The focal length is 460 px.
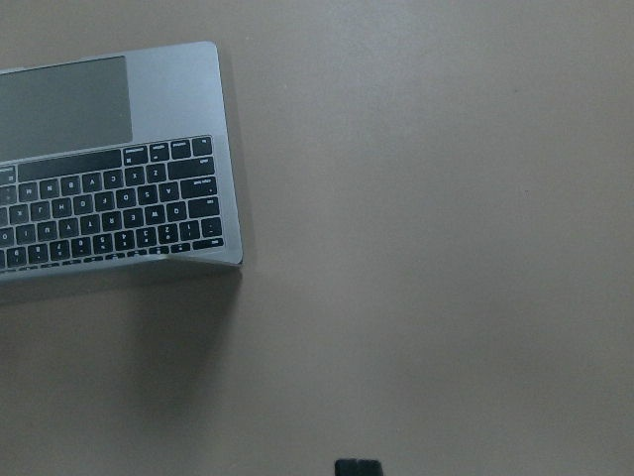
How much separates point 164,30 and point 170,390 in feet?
1.080

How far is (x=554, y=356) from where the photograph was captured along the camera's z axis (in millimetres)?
386

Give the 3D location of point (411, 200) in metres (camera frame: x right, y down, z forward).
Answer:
(0.083, -0.032, 0.407)

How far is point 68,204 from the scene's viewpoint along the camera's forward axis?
39.9 cm

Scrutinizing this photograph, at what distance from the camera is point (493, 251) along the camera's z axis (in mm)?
400

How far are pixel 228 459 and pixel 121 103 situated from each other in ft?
1.059

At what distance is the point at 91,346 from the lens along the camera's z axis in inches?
15.36

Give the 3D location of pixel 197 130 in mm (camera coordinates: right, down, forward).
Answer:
(-108, -95, 409)

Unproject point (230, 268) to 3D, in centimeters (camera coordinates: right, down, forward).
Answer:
(-7.5, 2.7, 39.2)

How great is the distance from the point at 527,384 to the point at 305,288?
0.664ft

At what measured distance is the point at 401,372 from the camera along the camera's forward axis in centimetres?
38.5

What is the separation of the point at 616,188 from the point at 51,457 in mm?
537

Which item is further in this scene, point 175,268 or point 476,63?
point 476,63

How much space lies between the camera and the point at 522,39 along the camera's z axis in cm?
43.0

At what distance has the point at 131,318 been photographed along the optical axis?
393mm

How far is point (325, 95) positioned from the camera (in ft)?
1.387

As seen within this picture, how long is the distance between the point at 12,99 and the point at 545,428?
0.547 meters

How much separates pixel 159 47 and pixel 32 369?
12.05 inches

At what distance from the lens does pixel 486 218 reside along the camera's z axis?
0.404 m

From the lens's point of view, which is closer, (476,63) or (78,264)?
(78,264)

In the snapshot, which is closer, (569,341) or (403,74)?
(569,341)
